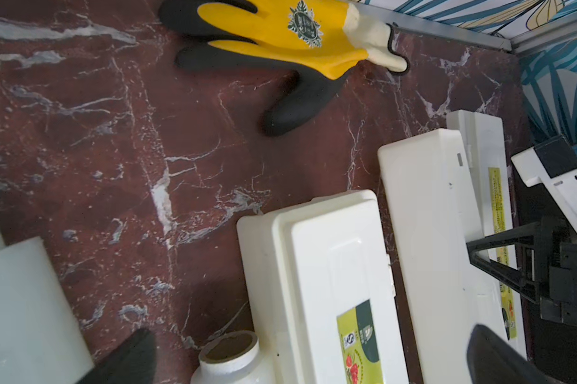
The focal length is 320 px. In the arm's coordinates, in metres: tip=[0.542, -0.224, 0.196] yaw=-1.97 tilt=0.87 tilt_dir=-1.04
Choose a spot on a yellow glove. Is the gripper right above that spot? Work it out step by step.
Yellow glove: pixel (279, 26)
Going straight down, the gripper lands at: (175, 273)
Error right in the picture ≈ 0.065 m
Error up in the picture ≈ 0.195 m
Picture right, in the arm's axes = (cos(yaw), sin(yaw)) = (cos(-1.97), sin(-1.97)) = (-0.389, -0.921)
Picture up, in the arm's axes = (-sin(yaw), cos(yaw)) = (0.921, -0.389)
Move = error right × picture right + error up × picture up = 0.065 × (-0.389, -0.921) + 0.195 × (0.921, -0.389) = (0.154, -0.136) m
Goal = tip + move = (0.542, -0.224) + (0.154, -0.136) = (0.696, -0.360) m
Distance to move = √(0.154² + (-0.136)²) = 0.205 m
Lined up (within 0.02 m)? 0.205 ≥ 0.02, so no
